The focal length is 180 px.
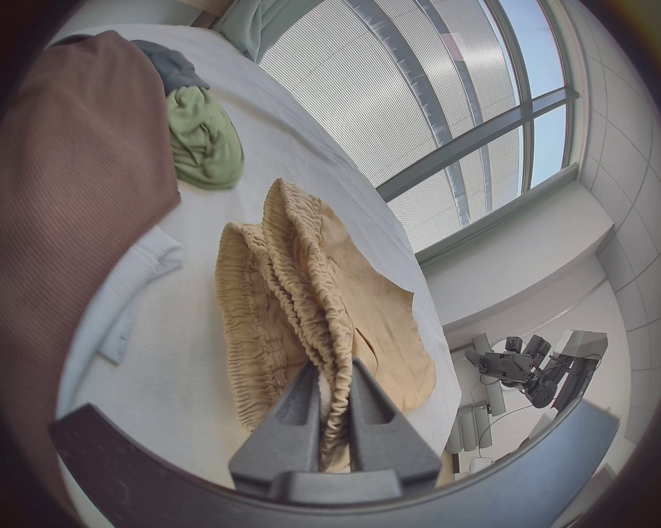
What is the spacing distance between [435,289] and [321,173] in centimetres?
196.0

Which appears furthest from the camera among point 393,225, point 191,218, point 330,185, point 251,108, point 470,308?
point 470,308

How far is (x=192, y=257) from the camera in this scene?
0.115m

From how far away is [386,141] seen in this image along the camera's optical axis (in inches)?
43.06

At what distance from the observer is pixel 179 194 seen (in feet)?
0.379

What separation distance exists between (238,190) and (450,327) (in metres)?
2.418

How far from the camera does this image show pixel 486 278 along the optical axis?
4.955ft

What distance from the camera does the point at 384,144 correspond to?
3.648ft

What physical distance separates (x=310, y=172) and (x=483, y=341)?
2478 millimetres

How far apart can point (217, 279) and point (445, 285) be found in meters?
2.182

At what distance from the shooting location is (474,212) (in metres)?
1.580

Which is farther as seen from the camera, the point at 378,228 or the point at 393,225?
the point at 393,225

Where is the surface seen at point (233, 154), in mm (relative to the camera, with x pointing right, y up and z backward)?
(-100, 114, -153)

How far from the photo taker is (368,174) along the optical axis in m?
1.318

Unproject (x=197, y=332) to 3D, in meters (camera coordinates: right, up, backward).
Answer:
(-0.088, -0.046, -0.097)

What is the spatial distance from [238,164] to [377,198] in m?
1.017

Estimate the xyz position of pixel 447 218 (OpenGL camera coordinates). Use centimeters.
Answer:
(122.4, 47.6, -162.9)

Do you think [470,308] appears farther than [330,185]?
Yes

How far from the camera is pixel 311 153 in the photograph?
0.420 metres

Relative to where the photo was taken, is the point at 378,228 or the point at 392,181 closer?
the point at 378,228

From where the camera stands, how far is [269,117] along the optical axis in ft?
0.983

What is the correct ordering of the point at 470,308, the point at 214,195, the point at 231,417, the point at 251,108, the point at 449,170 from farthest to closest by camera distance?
the point at 470,308, the point at 449,170, the point at 251,108, the point at 214,195, the point at 231,417

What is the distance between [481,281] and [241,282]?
86.77 inches
